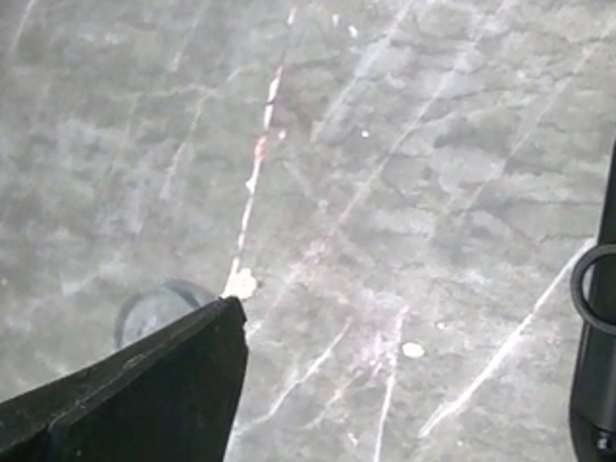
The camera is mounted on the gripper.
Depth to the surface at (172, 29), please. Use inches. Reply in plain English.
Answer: The depth of the surface at (172, 29) is 14.0 inches.
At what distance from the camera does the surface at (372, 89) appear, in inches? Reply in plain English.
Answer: The range from the camera to the surface at (372, 89) is 12.1 inches.
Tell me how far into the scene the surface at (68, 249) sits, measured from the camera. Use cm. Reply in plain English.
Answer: The surface at (68, 249) appears at a camera distance of 40.3 centimeters.
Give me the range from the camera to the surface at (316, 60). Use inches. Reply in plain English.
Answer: The z-distance from the camera to the surface at (316, 60) is 12.6 inches.
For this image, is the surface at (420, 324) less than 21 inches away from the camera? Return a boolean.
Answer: True
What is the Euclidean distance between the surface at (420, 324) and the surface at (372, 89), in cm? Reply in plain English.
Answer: The real-world distance between the surface at (420, 324) and the surface at (372, 89) is approximately 8.8 centimeters.
